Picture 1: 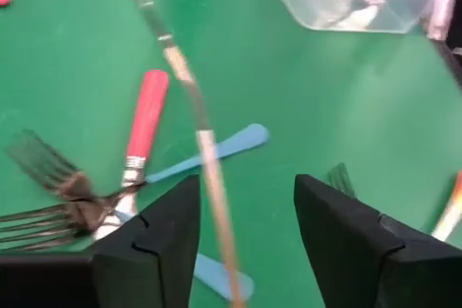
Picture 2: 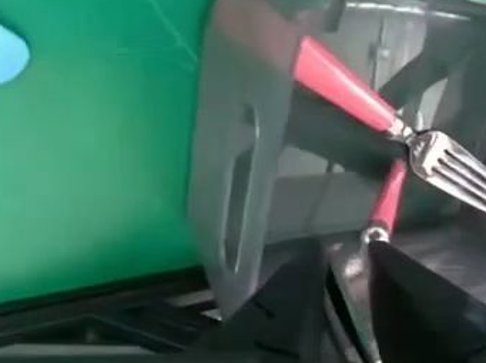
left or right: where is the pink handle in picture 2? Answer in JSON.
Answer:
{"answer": "right"}
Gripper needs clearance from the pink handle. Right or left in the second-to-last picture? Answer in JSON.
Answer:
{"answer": "right"}
